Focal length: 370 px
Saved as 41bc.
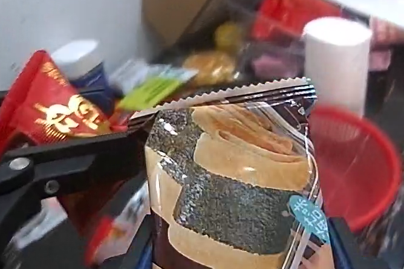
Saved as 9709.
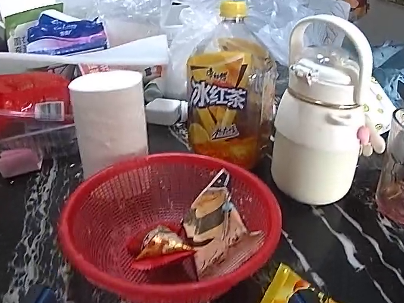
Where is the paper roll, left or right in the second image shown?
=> left
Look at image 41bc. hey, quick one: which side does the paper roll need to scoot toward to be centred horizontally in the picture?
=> left
